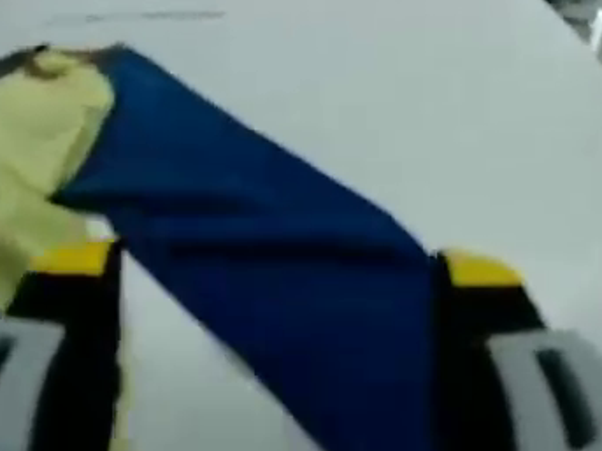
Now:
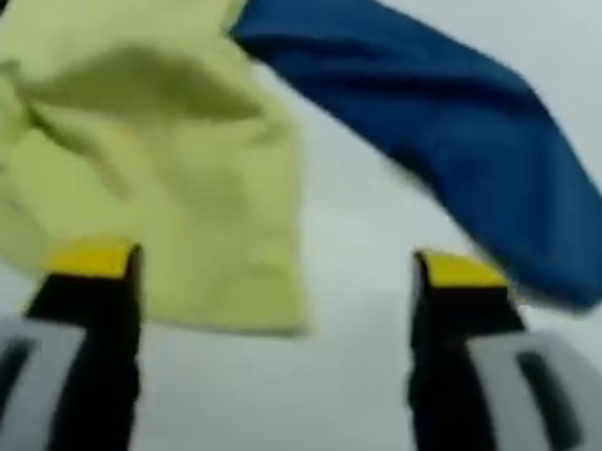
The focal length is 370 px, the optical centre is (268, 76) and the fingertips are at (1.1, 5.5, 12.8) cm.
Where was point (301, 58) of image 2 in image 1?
[133, 218]
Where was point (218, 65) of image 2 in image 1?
[35, 242]
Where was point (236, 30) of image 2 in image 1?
[73, 183]
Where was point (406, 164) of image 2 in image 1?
[239, 352]
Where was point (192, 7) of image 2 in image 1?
[37, 153]
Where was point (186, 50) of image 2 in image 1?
[14, 219]
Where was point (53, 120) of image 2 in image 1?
out of view
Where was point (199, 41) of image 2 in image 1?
[28, 206]
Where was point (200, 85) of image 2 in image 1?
[20, 263]
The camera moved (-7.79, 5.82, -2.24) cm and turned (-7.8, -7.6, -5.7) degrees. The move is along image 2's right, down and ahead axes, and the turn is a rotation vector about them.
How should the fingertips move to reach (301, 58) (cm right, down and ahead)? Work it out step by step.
Same point in image 1: (133, 218)
Lens distortion: too large to triangulate
Depth by eye ≈ 23.2 cm
Right of the camera = (x − centre x) × depth / focal length = (301 − 268) × 23.2 / 370 = 2.1 cm
Down from the camera = (y − centre y) × depth / focal length = (58 − 76) × 23.2 / 370 = -1.1 cm
Offset = (right, down, depth) − fingertips = (2.1, -1.1, 23.2) − (1.1, 5.5, 12.8) = (1.0, -6.6, 10.4) cm
Would the fingertips close on that exact spot? no
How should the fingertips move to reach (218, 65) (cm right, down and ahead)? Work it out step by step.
Same point in image 1: (35, 242)
Lens distortion: too large to triangulate
Depth by eye ≈ 19.0 cm
Right of the camera = (x − centre x) × depth / focal length = (218 − 268) × 19.0 / 370 = -2.6 cm
Down from the camera = (y − centre y) × depth / focal length = (65 − 76) × 19.0 / 370 = -0.6 cm
Offset = (right, down, depth) − fingertips = (-2.6, -0.6, 19.0) − (1.1, 5.5, 12.8) = (-3.7, -6.1, 6.2) cm
Would the fingertips close on that exact spot? no
